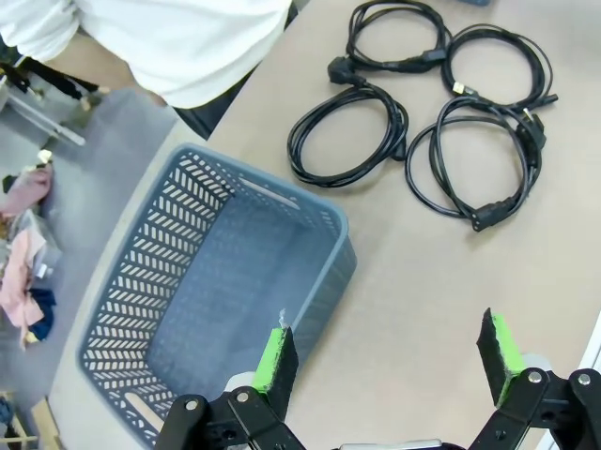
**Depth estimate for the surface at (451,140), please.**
roughly 39.5 centimetres

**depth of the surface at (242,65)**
roughly 52.9 centimetres

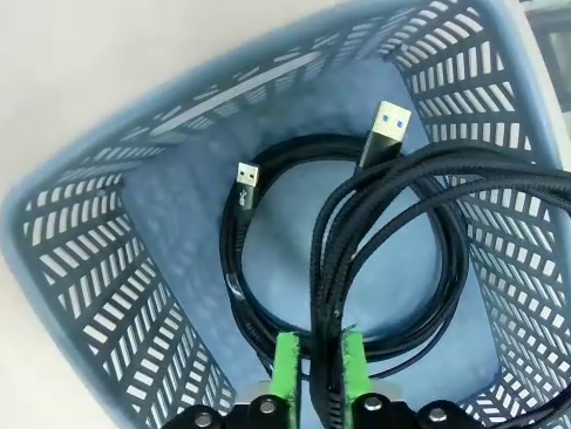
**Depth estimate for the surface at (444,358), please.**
roughly 30.4 centimetres

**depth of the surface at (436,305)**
roughly 28.5 centimetres

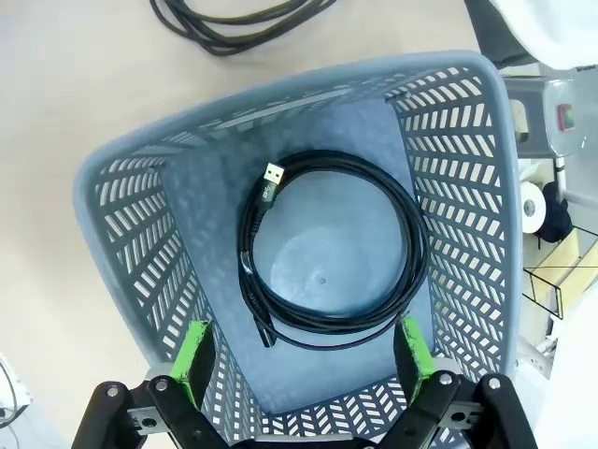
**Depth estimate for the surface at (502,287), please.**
roughly 19.8 centimetres

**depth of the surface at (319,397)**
roughly 33.6 centimetres

